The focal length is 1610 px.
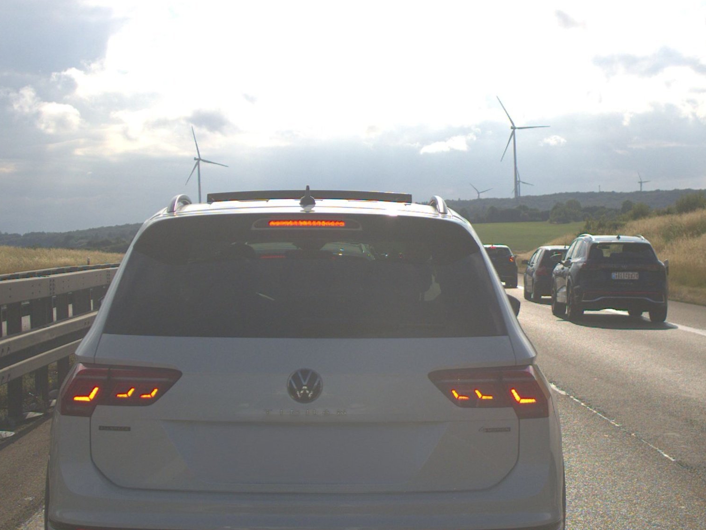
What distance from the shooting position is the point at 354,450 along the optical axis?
5.16 meters

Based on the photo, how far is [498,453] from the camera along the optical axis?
5.11 metres

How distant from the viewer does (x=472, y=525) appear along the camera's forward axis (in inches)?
199

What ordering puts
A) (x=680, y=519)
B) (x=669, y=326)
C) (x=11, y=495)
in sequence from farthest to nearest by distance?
(x=669, y=326) > (x=11, y=495) > (x=680, y=519)

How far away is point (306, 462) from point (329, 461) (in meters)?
0.12

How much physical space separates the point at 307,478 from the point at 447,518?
1.65ft

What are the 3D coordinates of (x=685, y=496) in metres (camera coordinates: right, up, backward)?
(1.96, -1.36, -9.55)

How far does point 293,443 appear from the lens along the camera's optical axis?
514cm

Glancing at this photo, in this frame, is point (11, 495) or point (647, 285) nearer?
point (11, 495)

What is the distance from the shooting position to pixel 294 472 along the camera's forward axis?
512cm

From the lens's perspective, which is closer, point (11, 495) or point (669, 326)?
point (11, 495)

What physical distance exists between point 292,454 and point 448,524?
0.55 m

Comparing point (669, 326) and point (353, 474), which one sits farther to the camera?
point (669, 326)

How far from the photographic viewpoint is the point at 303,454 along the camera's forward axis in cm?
514

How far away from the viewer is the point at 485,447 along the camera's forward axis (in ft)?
16.7

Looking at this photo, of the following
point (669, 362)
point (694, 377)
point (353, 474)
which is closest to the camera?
point (353, 474)

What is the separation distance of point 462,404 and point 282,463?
1.96 ft

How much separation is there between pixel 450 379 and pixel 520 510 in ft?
1.53

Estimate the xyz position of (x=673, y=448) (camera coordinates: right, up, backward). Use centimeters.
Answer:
(232, -132, -1168)

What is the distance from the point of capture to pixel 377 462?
5.10 meters

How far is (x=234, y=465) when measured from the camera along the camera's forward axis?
16.9ft

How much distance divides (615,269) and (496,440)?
25220mm

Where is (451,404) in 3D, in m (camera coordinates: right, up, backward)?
(0.32, -0.44, -5.16)
